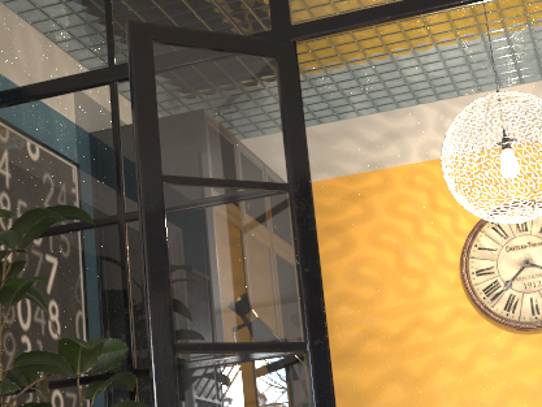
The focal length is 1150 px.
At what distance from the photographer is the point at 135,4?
4383 mm

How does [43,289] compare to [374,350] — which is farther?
[374,350]

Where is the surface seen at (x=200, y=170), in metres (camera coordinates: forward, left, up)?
(3.80, 0.23, 0.11)

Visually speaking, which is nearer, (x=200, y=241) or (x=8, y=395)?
(x=200, y=241)

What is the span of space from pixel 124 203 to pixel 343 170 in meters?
2.80

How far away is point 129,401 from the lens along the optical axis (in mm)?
3704

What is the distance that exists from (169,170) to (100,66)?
81cm

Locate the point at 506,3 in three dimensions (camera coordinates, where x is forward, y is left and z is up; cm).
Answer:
(554, -112, 96)

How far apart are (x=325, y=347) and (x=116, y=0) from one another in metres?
1.59

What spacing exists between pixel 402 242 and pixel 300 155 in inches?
106

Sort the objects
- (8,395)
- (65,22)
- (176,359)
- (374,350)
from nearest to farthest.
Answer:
(176,359), (8,395), (65,22), (374,350)

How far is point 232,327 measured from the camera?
3686 millimetres

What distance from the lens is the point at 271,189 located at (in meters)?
3.91

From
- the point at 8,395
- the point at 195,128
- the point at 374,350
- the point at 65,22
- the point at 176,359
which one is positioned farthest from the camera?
the point at 374,350

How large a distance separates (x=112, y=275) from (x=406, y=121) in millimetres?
3049

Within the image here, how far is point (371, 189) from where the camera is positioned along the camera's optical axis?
265 inches

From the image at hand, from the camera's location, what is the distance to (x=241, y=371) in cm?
365

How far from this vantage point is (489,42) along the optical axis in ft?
18.1

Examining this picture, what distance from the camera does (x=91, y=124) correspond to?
4317 mm

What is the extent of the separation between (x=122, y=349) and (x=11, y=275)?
1.42 feet

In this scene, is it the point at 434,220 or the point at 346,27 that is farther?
the point at 434,220

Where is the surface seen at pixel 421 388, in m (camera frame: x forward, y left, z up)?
(6.36, -0.83, -1.02)

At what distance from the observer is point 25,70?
4.46m
